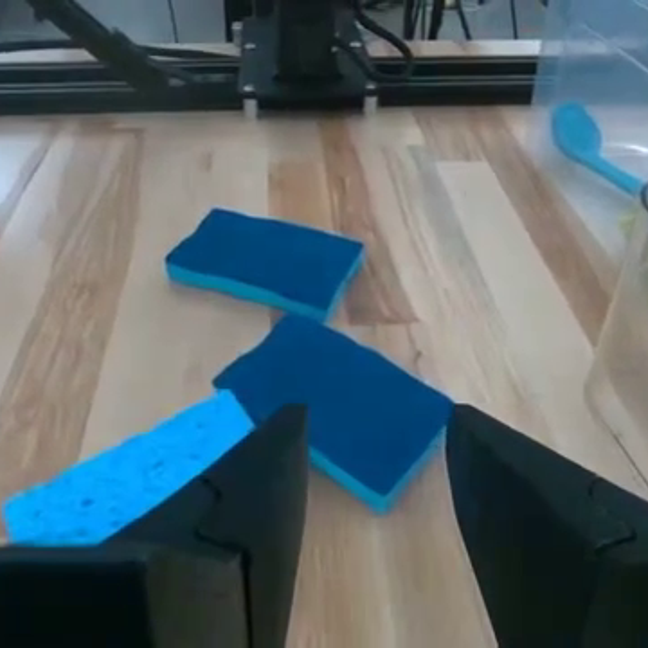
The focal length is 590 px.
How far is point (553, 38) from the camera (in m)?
0.441
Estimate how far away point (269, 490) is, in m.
0.071
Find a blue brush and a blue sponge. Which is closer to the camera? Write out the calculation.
Blue brush: pixel (576, 134), depth ≈ 44.0 cm
Blue sponge: pixel (279, 263), depth ≈ 36.6 cm
Comparison: 36.6 < 44.0
Closer: blue sponge
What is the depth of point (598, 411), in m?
0.300
